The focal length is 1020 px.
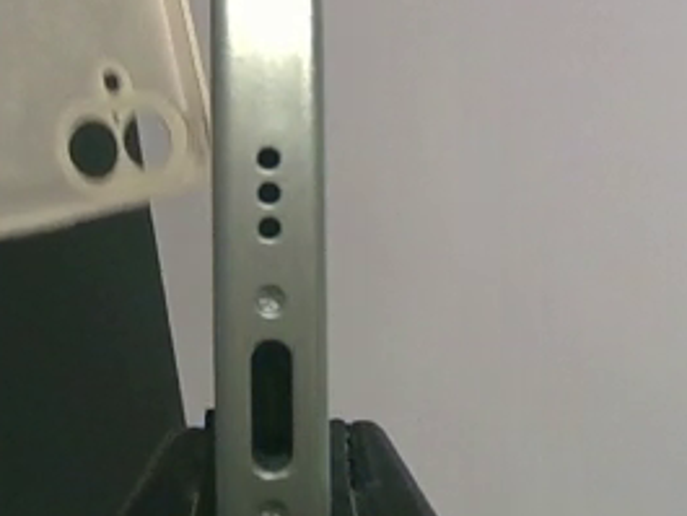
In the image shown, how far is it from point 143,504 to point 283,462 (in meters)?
0.01

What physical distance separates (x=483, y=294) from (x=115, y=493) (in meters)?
0.26

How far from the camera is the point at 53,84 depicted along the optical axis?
239 millimetres

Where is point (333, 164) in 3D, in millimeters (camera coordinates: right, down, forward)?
(-8, -63, 682)

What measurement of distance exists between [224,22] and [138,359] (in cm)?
64.6

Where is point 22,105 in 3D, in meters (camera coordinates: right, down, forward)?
(-0.076, -0.036, 0.232)

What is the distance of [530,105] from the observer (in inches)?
24.45

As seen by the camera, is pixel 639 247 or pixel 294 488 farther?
pixel 639 247

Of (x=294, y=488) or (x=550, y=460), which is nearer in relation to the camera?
(x=294, y=488)

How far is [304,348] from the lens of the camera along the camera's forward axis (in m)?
0.08

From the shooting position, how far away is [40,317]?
627 millimetres

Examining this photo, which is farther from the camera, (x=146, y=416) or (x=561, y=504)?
(x=146, y=416)

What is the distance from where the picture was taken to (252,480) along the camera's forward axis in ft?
0.26

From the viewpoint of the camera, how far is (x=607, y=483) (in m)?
0.61

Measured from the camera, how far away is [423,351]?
0.66 m

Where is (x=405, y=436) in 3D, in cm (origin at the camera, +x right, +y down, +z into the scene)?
(3.7, 11.0, 66.3)

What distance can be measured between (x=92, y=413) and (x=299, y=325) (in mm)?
602

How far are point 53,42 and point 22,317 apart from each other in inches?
15.94

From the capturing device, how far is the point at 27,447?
599 millimetres

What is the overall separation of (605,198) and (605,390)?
0.357 ft

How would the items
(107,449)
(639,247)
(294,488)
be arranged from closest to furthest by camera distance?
(294,488) → (639,247) → (107,449)

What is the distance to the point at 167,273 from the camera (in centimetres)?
74.6

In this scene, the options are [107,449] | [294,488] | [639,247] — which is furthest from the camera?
[107,449]
